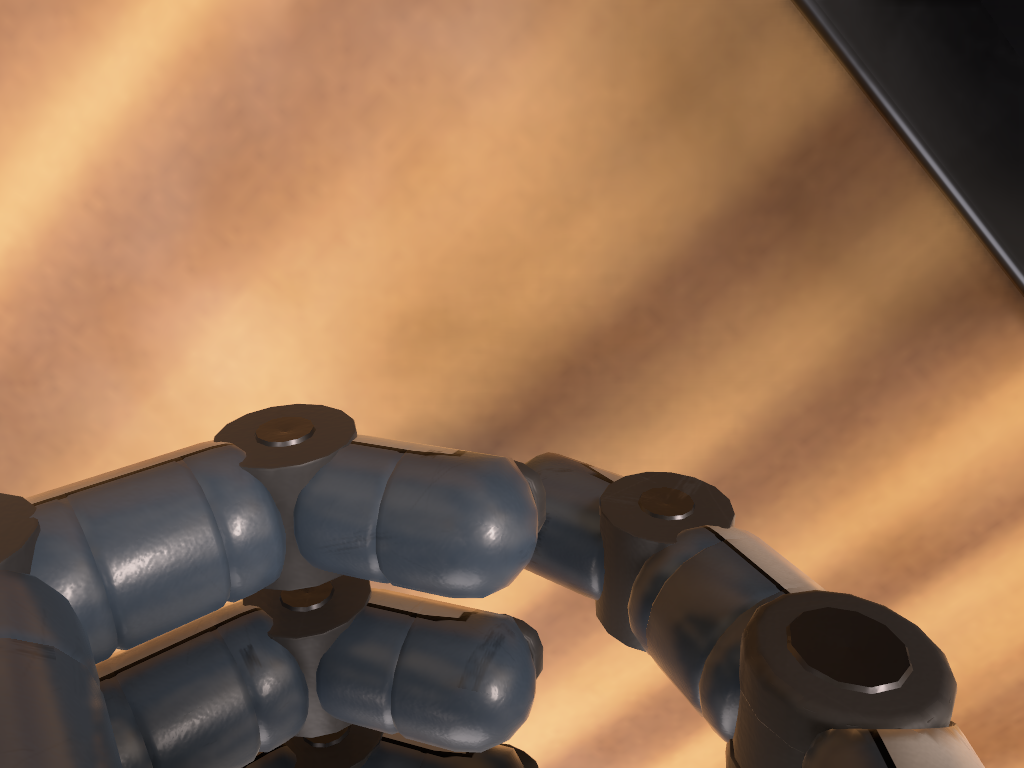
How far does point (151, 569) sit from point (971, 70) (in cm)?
13.9

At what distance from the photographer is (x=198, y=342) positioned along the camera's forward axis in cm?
15.2

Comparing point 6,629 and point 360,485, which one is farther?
point 360,485

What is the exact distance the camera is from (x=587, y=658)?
18.4 centimetres

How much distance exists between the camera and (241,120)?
13.5 centimetres

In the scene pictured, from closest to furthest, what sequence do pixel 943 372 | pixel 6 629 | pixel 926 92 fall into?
pixel 6 629 → pixel 926 92 → pixel 943 372

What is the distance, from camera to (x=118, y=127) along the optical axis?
13.6 centimetres

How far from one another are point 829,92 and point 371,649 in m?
0.114

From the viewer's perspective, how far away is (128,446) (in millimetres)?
161

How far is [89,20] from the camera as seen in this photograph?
5.08 inches

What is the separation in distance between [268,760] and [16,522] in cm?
5.0

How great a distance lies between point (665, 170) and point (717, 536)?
0.066 metres

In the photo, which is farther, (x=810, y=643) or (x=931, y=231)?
(x=931, y=231)

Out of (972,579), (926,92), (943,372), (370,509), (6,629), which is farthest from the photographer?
(972,579)

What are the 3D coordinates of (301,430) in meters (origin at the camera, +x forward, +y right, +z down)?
(0.090, -0.024, 0.005)

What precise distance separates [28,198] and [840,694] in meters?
0.149

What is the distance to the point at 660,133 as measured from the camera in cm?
13.6

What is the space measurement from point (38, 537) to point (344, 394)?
0.281ft

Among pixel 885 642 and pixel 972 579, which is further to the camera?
pixel 972 579

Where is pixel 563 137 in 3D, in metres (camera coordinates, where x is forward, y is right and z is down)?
(0.137, 0.009, -0.043)

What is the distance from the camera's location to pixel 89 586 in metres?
0.073

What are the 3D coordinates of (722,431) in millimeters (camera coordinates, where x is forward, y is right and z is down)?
(160, 43, 10)

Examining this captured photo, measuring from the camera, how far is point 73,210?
0.142 meters
